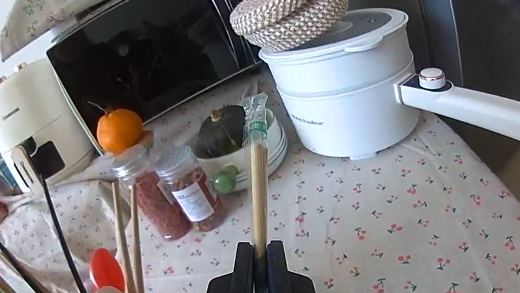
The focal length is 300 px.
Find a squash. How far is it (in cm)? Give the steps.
Position in the image: (219, 136)
Opposite edges: (218, 109), (218, 157)
Size in the image = 157 - 109 = 48 px
Real size: about 7.7 cm
Depth = focal length * real size / size in the image = 300 * 7.7 / 48 = 48.1 cm
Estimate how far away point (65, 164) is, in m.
0.586
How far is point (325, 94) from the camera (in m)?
0.376
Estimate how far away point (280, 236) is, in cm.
37.6
